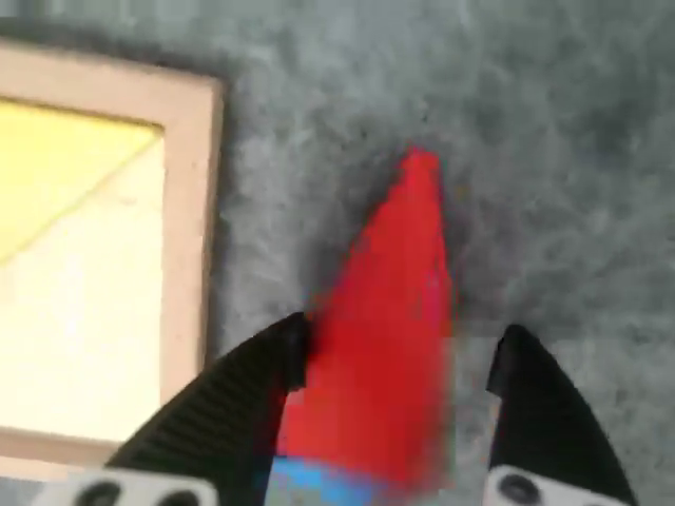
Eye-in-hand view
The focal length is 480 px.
Pixel column 271, row 101 is how far from the camera? Tell me briefly.
Estimated at 10.0 cm.
Has pixel column 229, row 433 got more than 6 cm of space between it and the camera? Write 1 for yes and 0 for no.
1
Find the distance between pixel column 234, row 385 and pixel column 146, row 465. Tell me briefly.
Approximately 2.3 cm.
distance from camera to pixel column 29, row 58? Tell me briefly.
It's about 9.1 cm away.
What's the camera depth reading for pixel column 146, row 465? Tell me briefly.
Somewhere near 7.8 cm.
